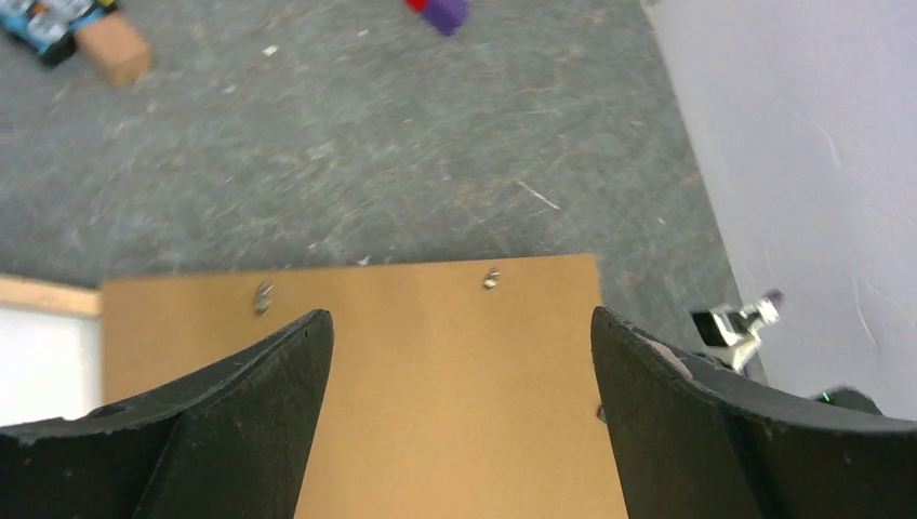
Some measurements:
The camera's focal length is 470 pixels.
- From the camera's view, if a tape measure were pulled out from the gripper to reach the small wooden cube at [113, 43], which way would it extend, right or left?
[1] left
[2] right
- [1]
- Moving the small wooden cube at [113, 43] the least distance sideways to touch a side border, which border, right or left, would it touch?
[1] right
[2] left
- [2]
